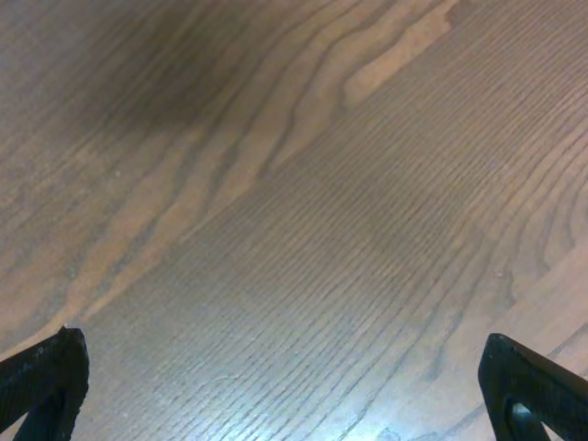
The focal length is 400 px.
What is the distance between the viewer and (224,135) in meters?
0.265

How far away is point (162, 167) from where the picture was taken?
0.258 m

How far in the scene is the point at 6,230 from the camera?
24.3 centimetres

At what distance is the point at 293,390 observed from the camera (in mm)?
258

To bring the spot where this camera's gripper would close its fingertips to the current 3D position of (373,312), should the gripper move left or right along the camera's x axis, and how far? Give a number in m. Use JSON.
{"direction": "right", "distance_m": 0.056}

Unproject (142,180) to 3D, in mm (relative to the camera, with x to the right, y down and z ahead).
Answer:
(-99, -26, 256)

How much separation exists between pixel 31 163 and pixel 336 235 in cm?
20.3

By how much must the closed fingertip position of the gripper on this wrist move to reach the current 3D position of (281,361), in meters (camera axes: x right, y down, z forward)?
(-0.006, 0.058, 0.164)

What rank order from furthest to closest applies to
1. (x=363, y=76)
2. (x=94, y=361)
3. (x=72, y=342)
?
(x=363, y=76), (x=94, y=361), (x=72, y=342)

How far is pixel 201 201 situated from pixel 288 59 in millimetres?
115

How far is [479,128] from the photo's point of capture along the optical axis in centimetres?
28.9

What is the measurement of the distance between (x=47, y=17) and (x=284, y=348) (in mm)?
269

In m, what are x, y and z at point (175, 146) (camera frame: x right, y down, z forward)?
(-0.078, -0.049, 0.260)

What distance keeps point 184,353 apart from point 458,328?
18.5cm

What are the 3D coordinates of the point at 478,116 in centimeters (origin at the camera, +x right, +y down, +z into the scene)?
(13.3, -7.5, 29.0)

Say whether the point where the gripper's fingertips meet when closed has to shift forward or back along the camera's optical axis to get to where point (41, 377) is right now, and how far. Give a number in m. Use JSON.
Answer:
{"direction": "back", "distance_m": 0.019}

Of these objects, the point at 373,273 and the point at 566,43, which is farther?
the point at 566,43

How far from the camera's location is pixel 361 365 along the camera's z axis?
265mm

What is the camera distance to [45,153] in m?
0.249

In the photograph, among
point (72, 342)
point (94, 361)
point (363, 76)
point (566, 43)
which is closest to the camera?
point (72, 342)

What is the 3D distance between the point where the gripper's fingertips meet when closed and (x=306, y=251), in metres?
0.172

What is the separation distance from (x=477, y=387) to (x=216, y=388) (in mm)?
177

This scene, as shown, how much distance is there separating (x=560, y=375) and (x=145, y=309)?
0.230 m

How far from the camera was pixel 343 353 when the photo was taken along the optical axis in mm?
264

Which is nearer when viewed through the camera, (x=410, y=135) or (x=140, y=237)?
(x=140, y=237)

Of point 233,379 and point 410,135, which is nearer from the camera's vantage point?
point 233,379

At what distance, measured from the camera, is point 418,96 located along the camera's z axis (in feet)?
0.934
